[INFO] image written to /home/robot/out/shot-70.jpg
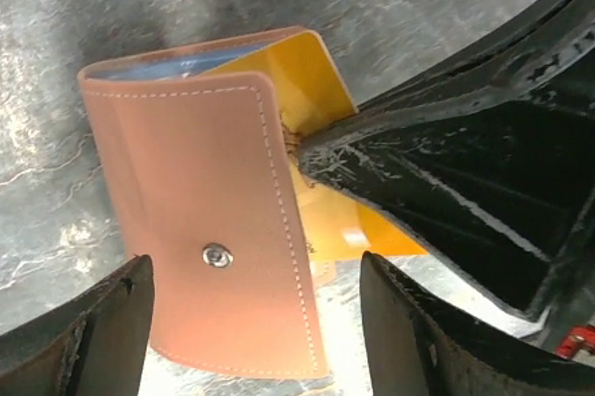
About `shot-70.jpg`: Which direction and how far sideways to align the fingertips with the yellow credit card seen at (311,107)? Compared with the fingertips, the yellow credit card seen at (311,107) sits off to the side by 1.6 centimetres right.
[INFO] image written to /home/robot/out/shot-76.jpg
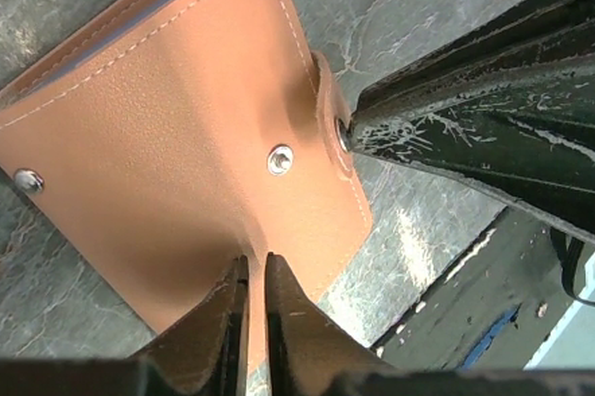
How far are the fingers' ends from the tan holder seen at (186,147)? Distance from the claw tips to the tan holder seen at (186,147) is estimated at 4.3 centimetres.
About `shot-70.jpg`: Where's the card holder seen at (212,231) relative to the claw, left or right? To line up with the card holder seen at (212,231), the gripper must shift left.
